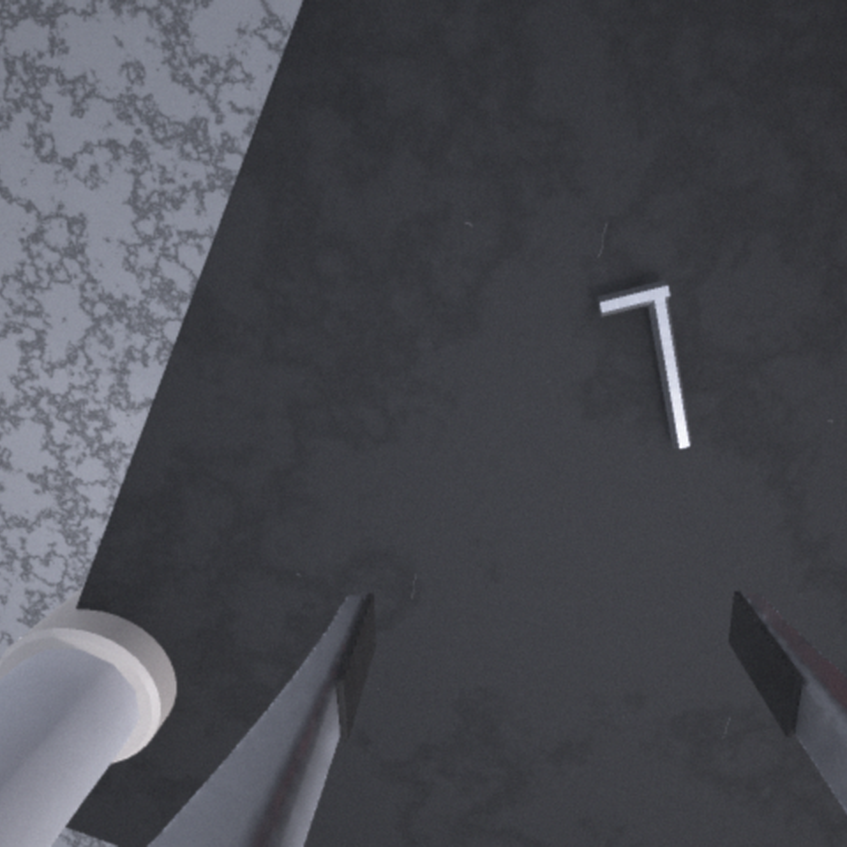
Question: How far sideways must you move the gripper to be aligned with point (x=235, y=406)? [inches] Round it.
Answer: 6 in left

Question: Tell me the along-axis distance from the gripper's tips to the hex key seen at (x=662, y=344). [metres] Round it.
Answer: 0.15 m

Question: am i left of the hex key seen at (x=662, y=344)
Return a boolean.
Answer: True

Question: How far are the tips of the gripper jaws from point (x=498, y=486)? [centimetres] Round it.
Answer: 17 cm

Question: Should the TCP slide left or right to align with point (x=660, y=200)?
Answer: Right

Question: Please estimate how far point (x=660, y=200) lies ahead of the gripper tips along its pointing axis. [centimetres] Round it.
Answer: 16 cm

